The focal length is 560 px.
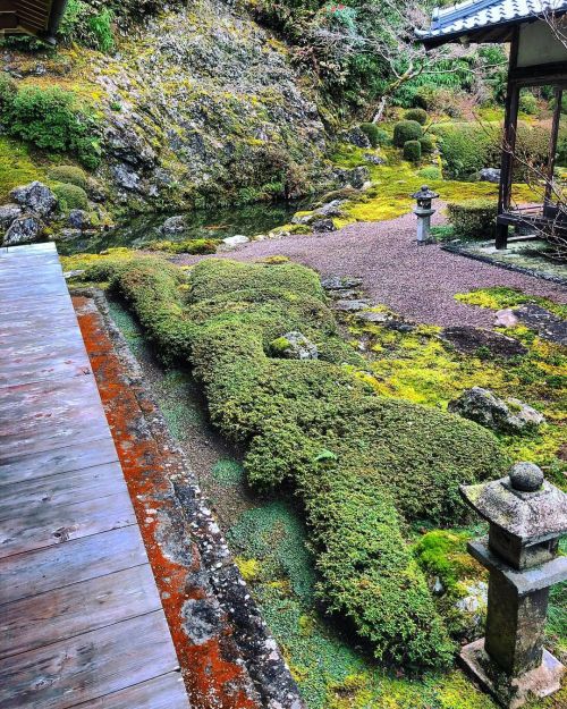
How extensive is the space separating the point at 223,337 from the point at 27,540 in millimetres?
3873

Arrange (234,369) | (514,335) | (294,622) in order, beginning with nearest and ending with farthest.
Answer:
(294,622) < (234,369) < (514,335)

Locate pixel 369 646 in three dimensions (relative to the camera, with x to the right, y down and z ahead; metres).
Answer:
(0.42, 1.44, 2.77)

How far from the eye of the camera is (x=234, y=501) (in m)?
3.88

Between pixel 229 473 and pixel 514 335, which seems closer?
pixel 229 473

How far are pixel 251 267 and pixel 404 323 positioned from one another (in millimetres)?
2643

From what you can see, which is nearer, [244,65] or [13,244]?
[13,244]

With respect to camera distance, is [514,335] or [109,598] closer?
[109,598]

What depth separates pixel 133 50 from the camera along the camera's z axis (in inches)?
739

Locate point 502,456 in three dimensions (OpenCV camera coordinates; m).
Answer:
(1.57, 0.73, 4.02)

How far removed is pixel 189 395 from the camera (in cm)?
538

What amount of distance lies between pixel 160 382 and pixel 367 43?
22.6m

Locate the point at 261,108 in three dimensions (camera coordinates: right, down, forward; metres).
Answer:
(-0.78, -8.71, 19.86)

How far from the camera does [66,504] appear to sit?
2.18m

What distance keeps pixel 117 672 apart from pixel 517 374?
16.5 ft

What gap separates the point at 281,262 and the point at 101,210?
732 cm

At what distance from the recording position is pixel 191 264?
10539 millimetres

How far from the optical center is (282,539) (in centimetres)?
352

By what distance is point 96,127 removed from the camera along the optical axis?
16.0 m

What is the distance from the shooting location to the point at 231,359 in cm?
530

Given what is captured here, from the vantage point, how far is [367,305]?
7984 millimetres

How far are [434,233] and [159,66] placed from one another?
1236 cm

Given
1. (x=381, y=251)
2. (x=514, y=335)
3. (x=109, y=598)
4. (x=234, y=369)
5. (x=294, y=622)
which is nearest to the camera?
(x=109, y=598)
